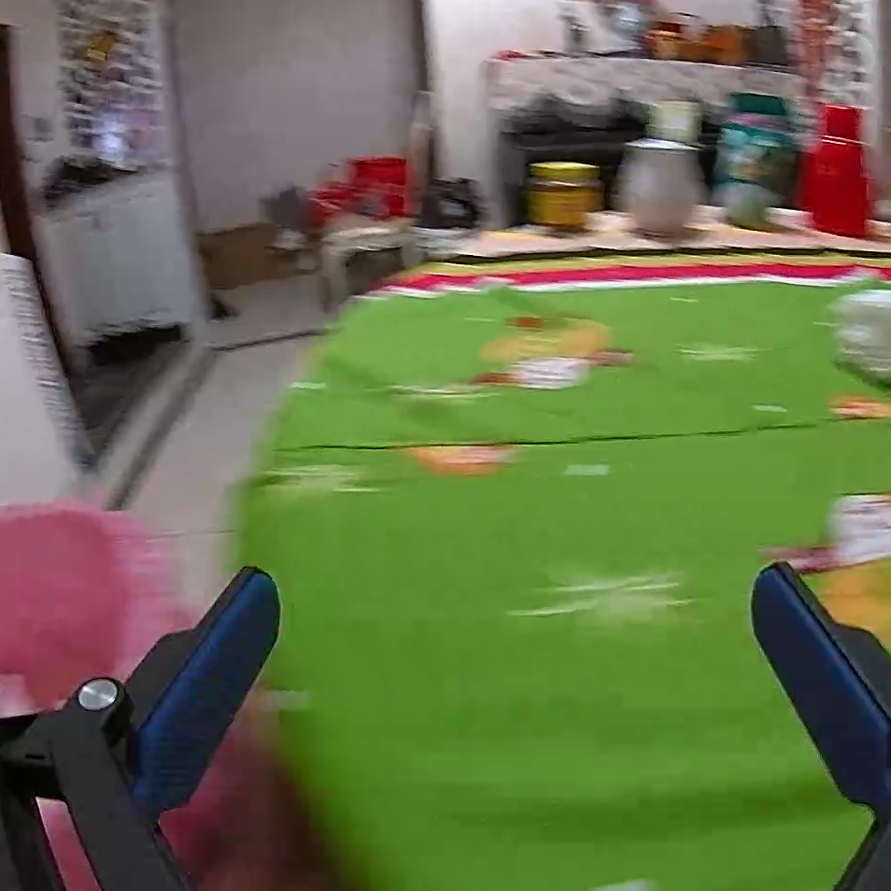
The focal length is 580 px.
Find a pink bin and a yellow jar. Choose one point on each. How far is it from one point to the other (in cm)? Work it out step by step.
Pink bin: pixel (49, 599), depth ≈ 26.3 cm
Yellow jar: pixel (562, 190), depth ≈ 83.7 cm
Offset in the image plane ≈ 58.8 cm
Depth offset = 83.7 - 26.3 = 57.4 cm
Distance = √(offset in the image plane² + depth offset²) = √(58.8² + 57.4²) = 82.2 cm
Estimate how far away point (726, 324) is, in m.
0.522
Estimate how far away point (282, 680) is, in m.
0.212
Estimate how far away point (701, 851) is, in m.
0.139
